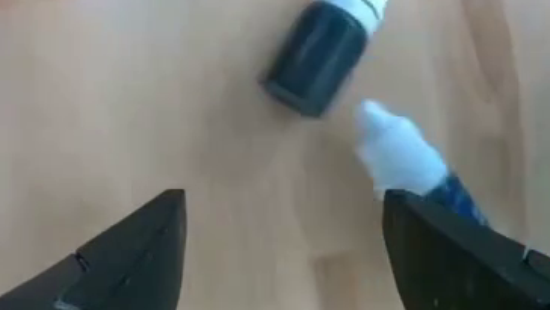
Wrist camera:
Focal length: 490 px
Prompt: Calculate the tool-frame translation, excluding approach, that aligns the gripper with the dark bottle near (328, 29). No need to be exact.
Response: right 1 centimeter, up 4 centimeters

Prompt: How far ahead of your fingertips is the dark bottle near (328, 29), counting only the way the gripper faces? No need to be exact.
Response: 2 centimeters

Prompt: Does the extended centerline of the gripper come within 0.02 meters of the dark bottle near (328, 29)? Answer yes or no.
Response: no

